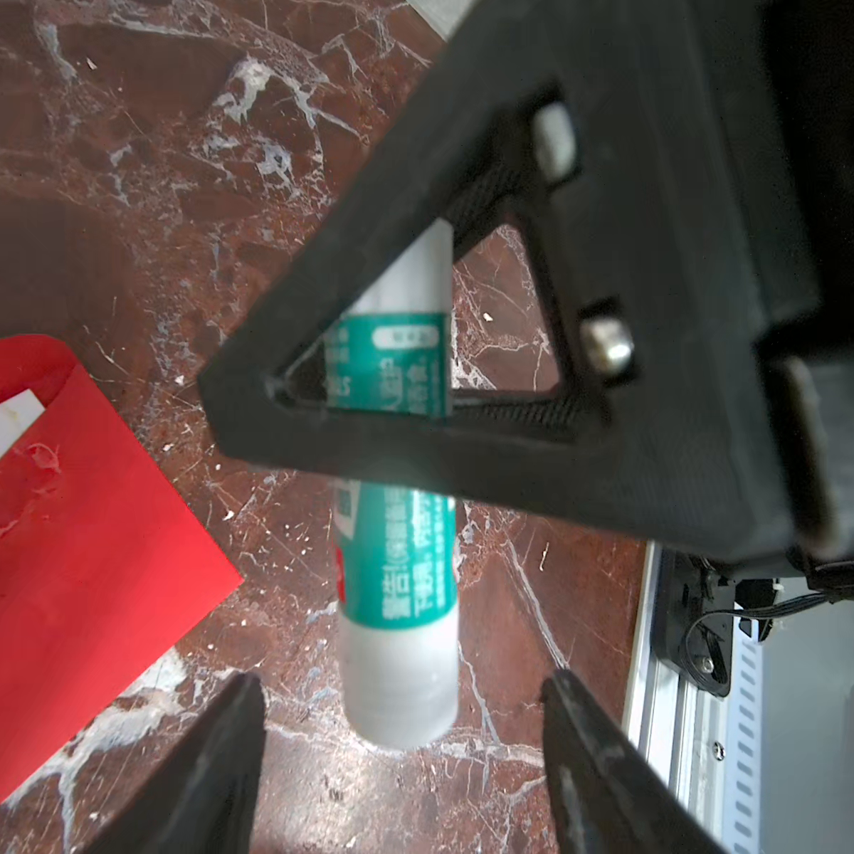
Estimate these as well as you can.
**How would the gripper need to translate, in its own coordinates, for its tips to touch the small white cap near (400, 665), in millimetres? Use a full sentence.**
The TCP reaches the small white cap near (400, 665) after a tool-frame translation of 1 millimeter left, 15 millimeters up and 5 millimeters back.

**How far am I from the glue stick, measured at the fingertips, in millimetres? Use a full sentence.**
The gap between the jaw tips and the glue stick is about 66 millimeters.

